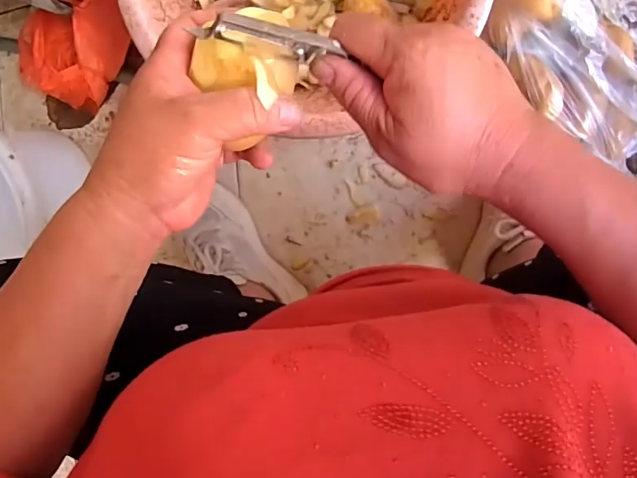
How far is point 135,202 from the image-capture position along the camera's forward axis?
0.750 ft

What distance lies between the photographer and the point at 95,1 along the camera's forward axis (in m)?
0.572

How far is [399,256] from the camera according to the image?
0.689 metres

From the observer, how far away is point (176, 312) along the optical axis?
444 millimetres

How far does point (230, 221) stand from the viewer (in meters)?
0.640

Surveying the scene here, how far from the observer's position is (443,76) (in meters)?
0.218

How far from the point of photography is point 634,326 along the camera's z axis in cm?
21.4

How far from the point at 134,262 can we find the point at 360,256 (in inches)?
18.62

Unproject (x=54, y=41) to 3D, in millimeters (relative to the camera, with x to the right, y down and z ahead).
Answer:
(-382, -285, 615)

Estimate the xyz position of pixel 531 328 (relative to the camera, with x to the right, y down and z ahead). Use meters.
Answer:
(0.093, 0.040, 0.203)

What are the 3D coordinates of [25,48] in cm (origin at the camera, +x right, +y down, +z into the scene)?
(-43.0, -27.6, 60.8)

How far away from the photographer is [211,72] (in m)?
0.238

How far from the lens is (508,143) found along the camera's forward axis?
0.741ft

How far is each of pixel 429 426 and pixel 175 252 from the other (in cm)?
59.0
